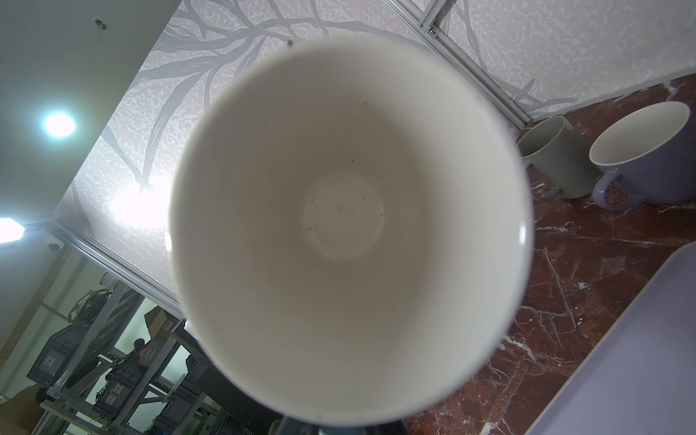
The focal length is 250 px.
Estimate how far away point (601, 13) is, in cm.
42.8
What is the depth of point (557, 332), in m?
0.33
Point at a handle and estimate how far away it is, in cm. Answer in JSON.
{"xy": [612, 174], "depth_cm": 31.1}
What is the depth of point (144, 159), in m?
0.69
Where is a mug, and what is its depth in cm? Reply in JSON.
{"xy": [552, 147], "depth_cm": 38.4}
